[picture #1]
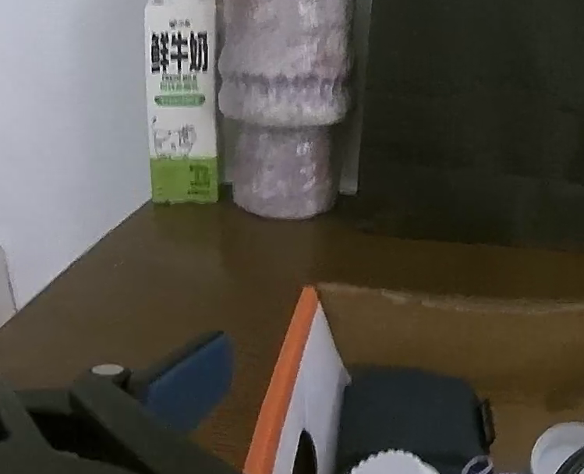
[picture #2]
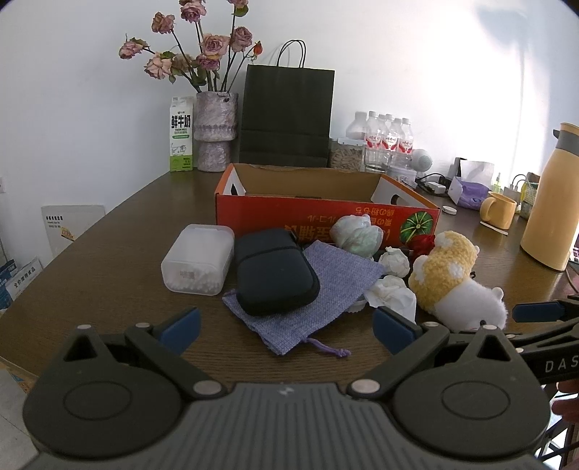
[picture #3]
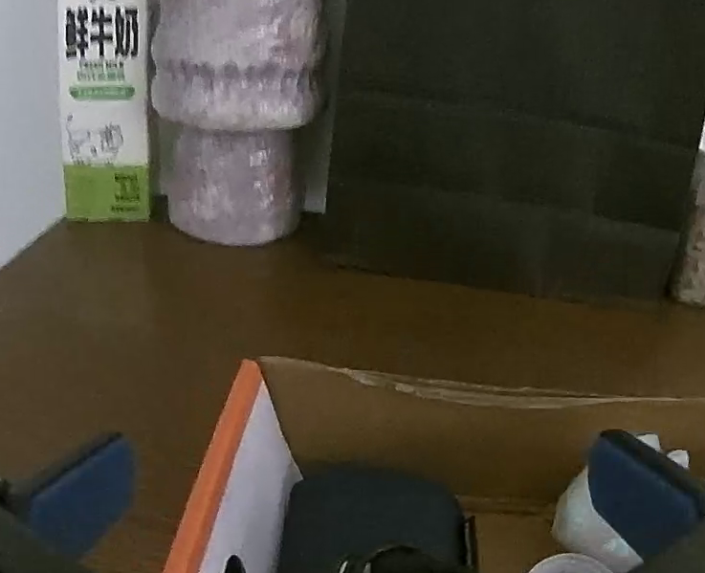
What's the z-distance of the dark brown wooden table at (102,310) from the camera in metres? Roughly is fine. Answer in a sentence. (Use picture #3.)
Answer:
From where the picture was taken, the dark brown wooden table at (102,310) is about 0.44 m away.
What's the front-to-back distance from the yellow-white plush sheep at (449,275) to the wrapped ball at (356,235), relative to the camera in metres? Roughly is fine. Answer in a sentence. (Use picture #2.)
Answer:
With the yellow-white plush sheep at (449,275) set to zero depth, the wrapped ball at (356,235) sits at 0.08 m.
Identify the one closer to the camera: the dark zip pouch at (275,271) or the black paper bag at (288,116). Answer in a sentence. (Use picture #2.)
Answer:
Between the dark zip pouch at (275,271) and the black paper bag at (288,116), the one that comes first in depth is the dark zip pouch.
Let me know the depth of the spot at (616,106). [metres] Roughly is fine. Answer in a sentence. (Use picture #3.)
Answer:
The spot at (616,106) sits 0.44 m from the camera.
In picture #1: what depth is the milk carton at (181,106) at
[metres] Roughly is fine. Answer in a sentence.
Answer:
Seen from the camera, the milk carton at (181,106) lies at a depth of 0.56 m.
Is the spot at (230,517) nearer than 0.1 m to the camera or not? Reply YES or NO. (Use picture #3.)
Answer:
NO
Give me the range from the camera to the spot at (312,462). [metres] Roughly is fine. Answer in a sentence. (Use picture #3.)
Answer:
The camera sees the spot at (312,462) at a depth of 0.30 m.
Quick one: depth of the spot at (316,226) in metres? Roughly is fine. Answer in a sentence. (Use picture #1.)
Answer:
The spot at (316,226) sits 0.55 m from the camera.
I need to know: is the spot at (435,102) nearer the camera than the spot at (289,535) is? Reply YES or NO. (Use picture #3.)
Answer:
NO
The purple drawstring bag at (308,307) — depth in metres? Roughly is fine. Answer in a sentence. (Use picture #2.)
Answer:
The camera is separated from the purple drawstring bag at (308,307) by 0.23 m.
